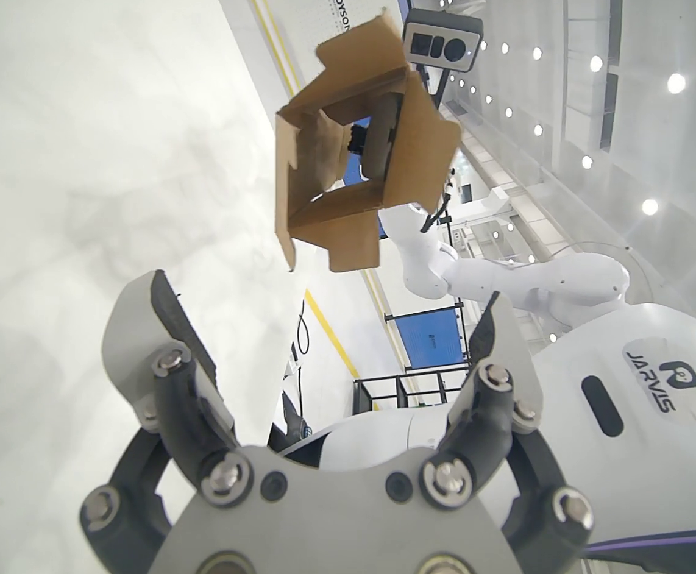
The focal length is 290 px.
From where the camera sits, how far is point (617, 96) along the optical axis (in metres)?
3.237

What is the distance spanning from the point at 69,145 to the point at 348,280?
2948 mm

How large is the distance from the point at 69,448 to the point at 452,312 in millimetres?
4425

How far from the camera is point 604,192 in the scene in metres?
3.894

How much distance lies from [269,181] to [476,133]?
6.565m

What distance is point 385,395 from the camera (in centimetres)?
288.4

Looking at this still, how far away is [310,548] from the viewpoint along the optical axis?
0.159 ft

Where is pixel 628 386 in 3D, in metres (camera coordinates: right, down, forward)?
(0.296, 0.104, 0.297)

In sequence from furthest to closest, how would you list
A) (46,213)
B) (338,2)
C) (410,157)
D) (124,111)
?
(338,2), (124,111), (46,213), (410,157)

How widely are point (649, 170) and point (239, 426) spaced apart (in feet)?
15.820

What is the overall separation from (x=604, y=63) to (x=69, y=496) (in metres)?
5.314

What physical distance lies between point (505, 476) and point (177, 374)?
1.442 ft

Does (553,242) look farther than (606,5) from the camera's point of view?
Yes

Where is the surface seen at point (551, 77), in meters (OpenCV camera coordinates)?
(2.954, -3.031, 4.006)

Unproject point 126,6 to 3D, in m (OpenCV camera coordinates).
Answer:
(-0.232, -0.295, 0.265)

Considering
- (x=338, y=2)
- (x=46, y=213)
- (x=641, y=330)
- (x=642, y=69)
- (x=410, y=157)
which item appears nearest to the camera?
(x=410, y=157)

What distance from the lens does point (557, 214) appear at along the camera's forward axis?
15.277ft

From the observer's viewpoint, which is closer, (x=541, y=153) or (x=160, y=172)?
(x=160, y=172)

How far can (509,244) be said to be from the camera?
5160 millimetres

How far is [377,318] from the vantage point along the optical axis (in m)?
3.994

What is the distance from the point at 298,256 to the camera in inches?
23.99

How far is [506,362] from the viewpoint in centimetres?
8.8

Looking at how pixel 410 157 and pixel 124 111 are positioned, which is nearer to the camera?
pixel 410 157
